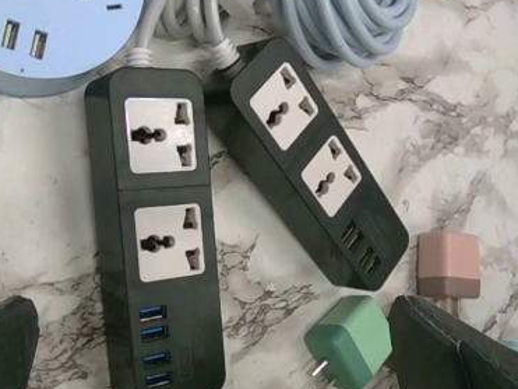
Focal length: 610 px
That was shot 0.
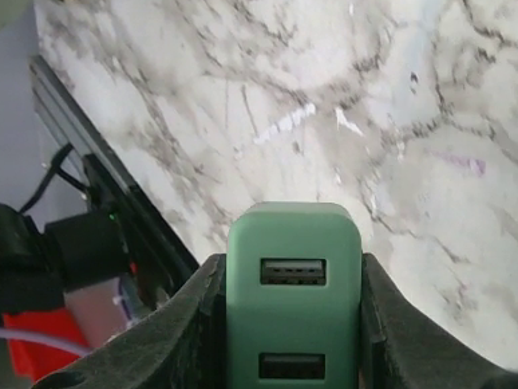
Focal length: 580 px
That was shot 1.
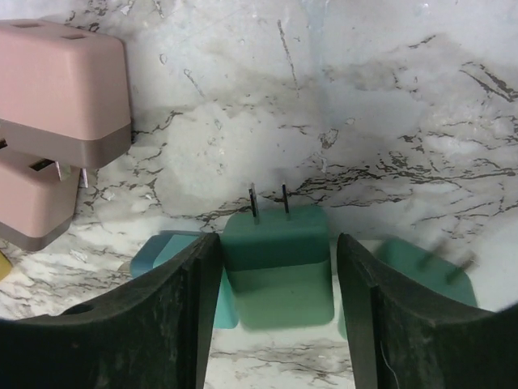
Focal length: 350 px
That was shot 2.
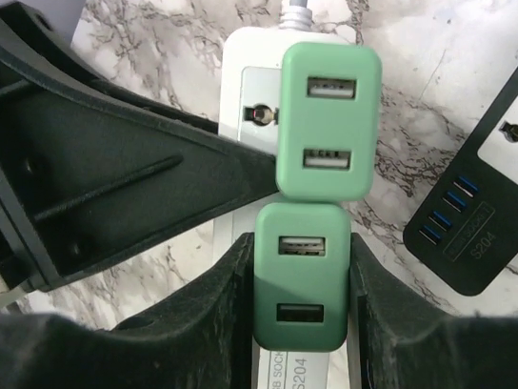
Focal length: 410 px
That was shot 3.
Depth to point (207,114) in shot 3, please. 342 mm
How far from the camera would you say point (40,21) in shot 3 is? 179 mm
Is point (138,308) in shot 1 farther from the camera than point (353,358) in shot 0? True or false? true
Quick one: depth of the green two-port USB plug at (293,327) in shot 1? 109 mm
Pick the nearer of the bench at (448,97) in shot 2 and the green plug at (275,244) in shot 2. the bench
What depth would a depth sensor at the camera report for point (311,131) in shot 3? 107 mm
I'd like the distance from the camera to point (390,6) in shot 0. 375 mm
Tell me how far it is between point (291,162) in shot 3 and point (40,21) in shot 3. 134 mm
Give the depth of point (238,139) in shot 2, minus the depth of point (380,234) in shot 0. -221 mm
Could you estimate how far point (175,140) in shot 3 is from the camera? 146 mm
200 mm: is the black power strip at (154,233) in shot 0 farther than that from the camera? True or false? true
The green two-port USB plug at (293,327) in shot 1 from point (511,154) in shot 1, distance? 102 mm
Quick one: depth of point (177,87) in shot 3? 364 mm
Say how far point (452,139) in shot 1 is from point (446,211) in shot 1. 27 mm
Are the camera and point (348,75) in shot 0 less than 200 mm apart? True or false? false
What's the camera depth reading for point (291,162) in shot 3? 109 mm
